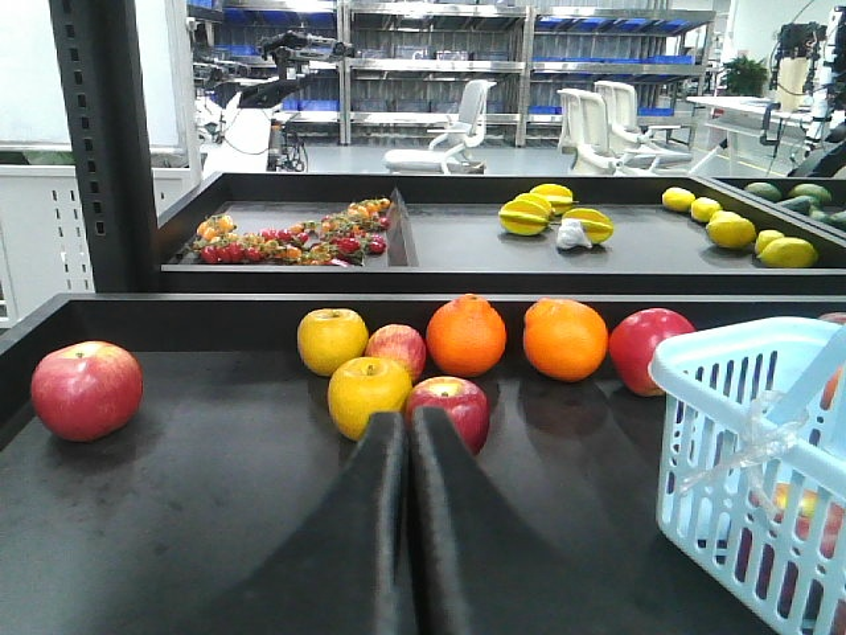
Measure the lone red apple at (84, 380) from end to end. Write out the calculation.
True size ≈ 9.2 cm
Opposite edges: (73, 344), (103, 436)
Size in the image = √((103 - 73)² + (436 - 344)²) = 97 px
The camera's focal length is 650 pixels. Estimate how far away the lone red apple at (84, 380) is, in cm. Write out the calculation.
Distance = focal length · true size / size in the image = 650 · 9.2 / 97 = 61.6 cm
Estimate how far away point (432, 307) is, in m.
0.81
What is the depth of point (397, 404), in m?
0.62
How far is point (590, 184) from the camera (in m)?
1.60
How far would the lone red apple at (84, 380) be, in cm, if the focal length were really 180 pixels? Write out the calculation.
Distance = focal length · true size / size in the image = 180 · 9.2 / 97 = 17.1 cm
